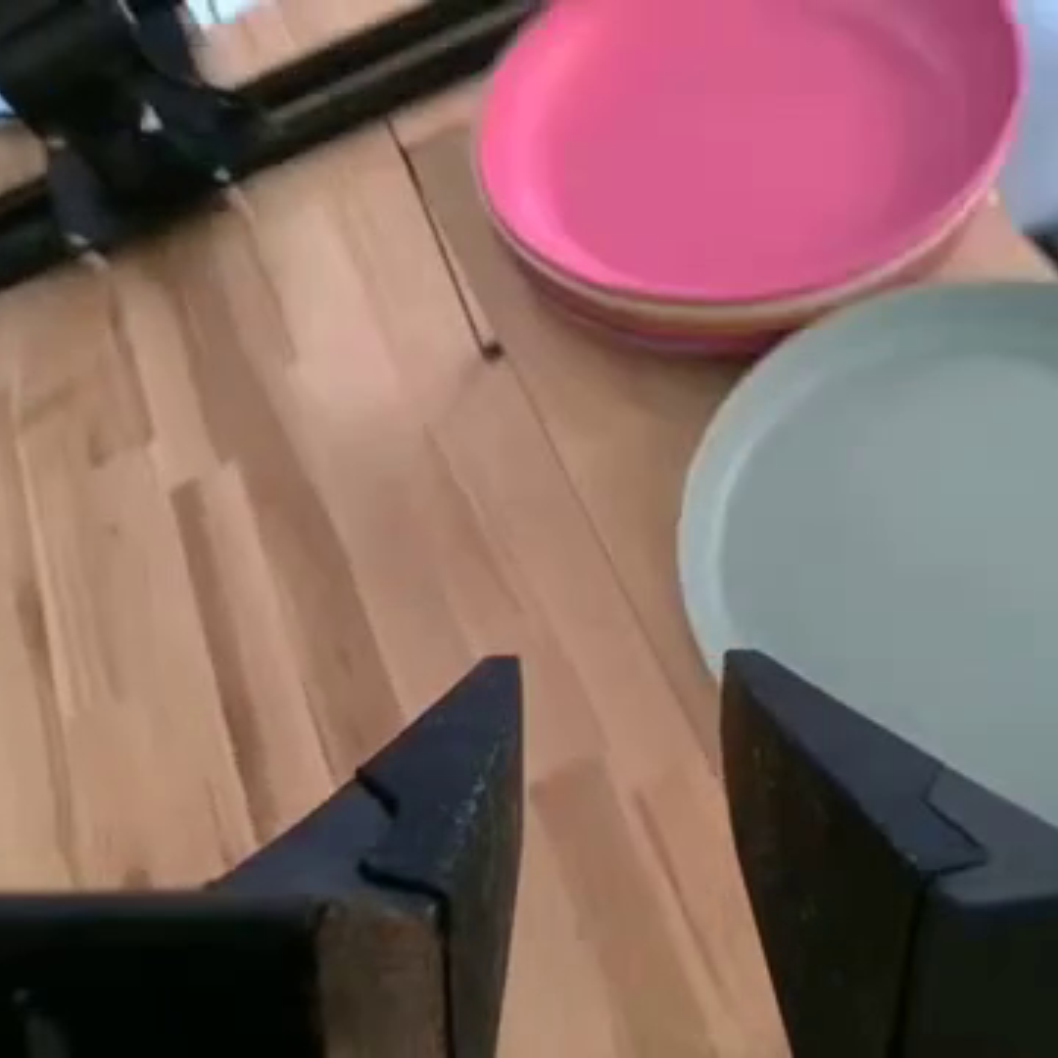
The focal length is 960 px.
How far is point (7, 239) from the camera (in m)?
0.655
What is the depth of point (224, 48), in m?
0.733
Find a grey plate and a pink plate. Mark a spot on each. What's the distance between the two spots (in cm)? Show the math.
Grey plate: at (1041, 527), depth ~ 29.2 cm
Pink plate: at (736, 145), depth ~ 36.8 cm
Gap across the image ~ 16.7 cm
Depth gap = 36.8 - 29.2 = 7.6 cm
Distance = sqrt(gap across the image**2 + depth gap**2) = sqrt(16.7**2 + 7.6**2) = 18.3 cm
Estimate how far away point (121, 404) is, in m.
0.601
